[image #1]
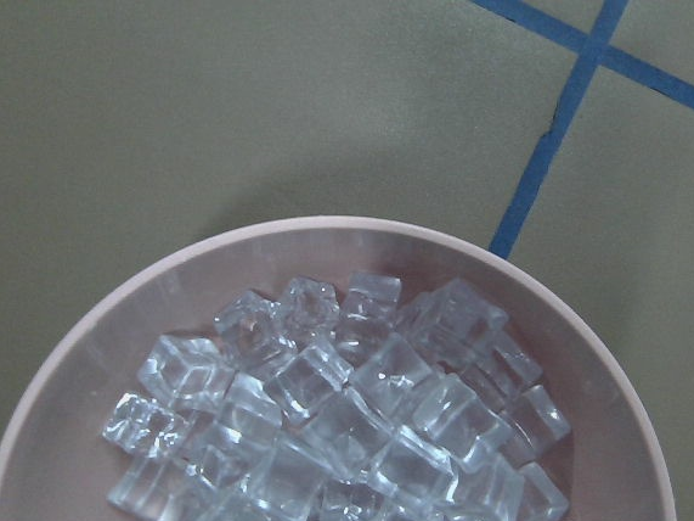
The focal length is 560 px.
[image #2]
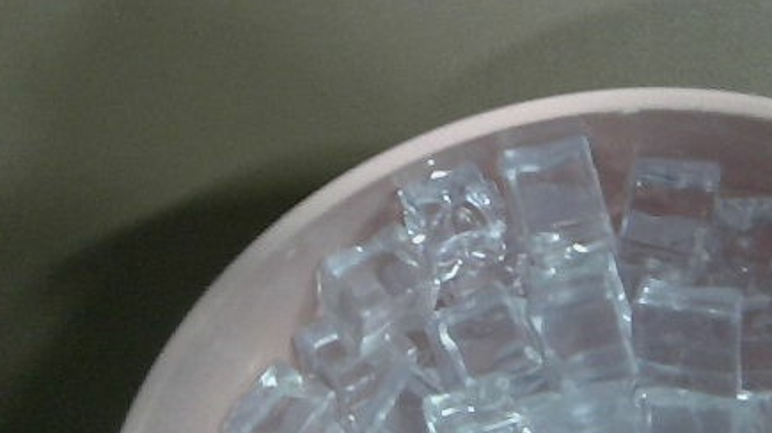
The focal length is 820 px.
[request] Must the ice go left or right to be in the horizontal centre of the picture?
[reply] left
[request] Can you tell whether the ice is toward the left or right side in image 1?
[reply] left
